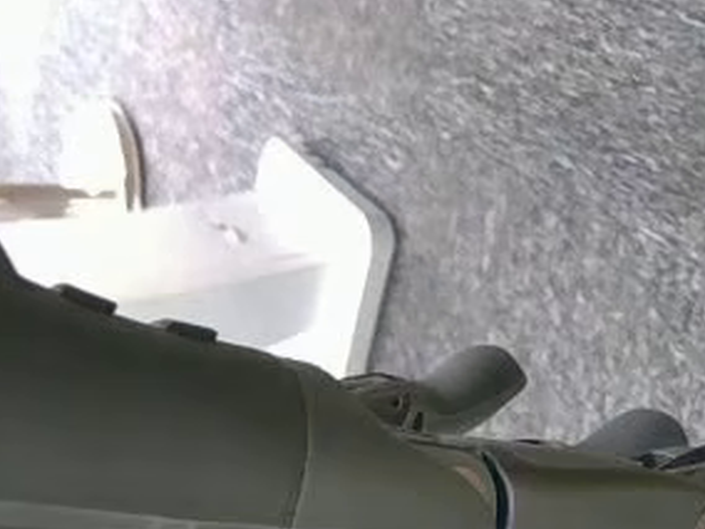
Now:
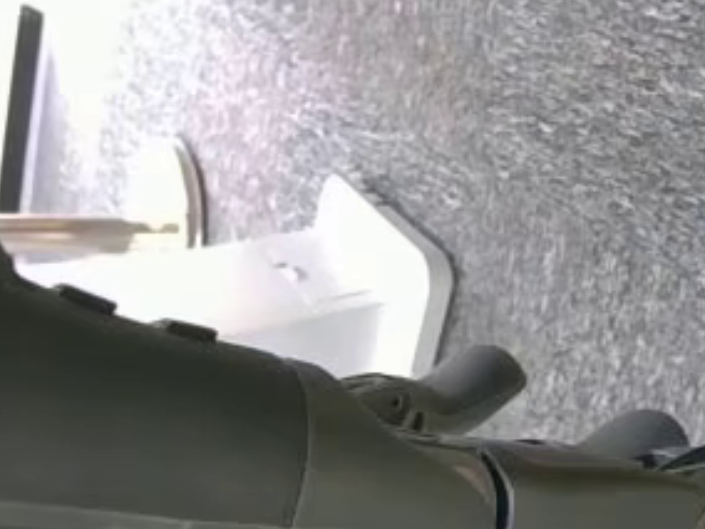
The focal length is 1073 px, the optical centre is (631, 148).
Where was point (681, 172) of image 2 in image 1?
[620, 131]
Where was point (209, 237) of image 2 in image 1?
[147, 201]
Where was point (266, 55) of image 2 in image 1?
[205, 18]
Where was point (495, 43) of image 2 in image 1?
[436, 5]
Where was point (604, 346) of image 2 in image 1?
[545, 303]
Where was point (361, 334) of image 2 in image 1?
[302, 296]
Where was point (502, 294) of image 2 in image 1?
[444, 254]
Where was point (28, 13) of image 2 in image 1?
out of view
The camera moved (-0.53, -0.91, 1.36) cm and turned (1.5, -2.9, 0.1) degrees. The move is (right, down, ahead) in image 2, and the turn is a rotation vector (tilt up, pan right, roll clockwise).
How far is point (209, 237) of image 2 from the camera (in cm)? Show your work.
Match in image 1: (147, 201)
Lens distortion: small
Corrected for the turn = (147, 201) rotated by (-1.5, 2.9, -0.1) degrees = (210, 229)
Disparity in y = 229 - 237 = -8 px, too small to triangulate
Estimated depth: about 152.2 cm
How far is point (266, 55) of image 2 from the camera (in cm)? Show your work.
Match in image 1: (205, 18)
Lens distortion: small
Corrected for the turn = (205, 18) rotated by (-1.5, 2.9, -0.1) degrees = (268, 49)
Disparity in y = 49 - 55 = -6 px, too small to triangulate
Estimated depth: about 140.7 cm
